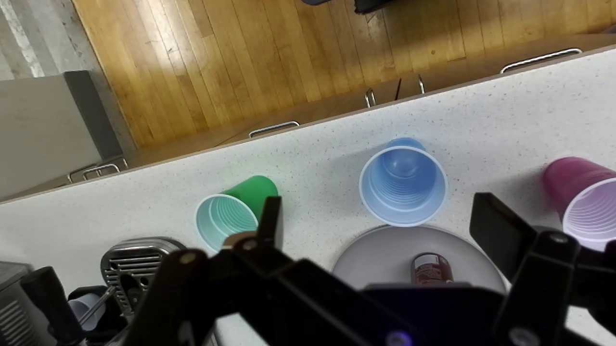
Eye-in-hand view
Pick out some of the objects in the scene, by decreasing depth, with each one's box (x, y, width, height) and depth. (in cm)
1. green plastic cup: [195, 175, 83, 77]; 53.8 cm
2. gray plate: [333, 226, 173, 67]; 53.7 cm
3. blue plastic cup: [195, 194, 62, 58]; 50.2 cm
4. dark red can: [411, 252, 42, 32]; 47.9 cm
5. blue plastic cup: [359, 138, 89, 89]; 47.0 cm
6. magenta plastic cup: [543, 157, 73, 94]; 33.3 cm

